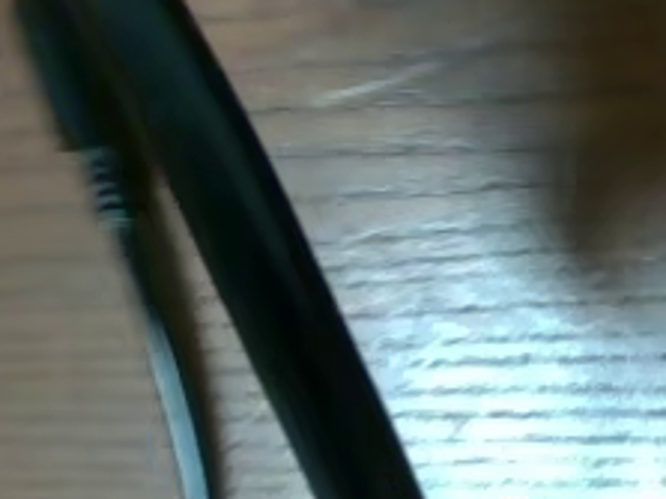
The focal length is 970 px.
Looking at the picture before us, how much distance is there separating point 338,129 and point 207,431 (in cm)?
5.1

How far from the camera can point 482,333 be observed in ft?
0.416

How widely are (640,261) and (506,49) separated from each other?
0.031 metres

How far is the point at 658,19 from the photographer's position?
10.7cm

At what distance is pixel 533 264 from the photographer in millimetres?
121

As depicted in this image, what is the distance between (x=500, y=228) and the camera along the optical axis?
0.398 feet

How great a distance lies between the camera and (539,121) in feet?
0.378

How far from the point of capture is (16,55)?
13.7cm

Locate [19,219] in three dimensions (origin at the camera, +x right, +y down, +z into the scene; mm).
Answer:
(-44, -4, 145)

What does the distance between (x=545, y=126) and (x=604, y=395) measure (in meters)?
0.036

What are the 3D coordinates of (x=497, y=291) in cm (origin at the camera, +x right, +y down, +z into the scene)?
(2.2, 0.5, 12.4)

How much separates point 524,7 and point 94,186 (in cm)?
6.4

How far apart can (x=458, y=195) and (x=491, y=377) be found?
0.025 metres

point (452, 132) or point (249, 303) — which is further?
point (452, 132)

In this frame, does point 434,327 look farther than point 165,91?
Yes

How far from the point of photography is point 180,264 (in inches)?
5.48

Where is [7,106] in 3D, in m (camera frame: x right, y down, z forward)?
(-0.043, -0.019, 0.140)

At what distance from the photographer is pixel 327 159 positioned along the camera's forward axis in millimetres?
126

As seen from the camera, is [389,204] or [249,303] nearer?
[249,303]

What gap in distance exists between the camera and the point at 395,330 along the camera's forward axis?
0.131 metres
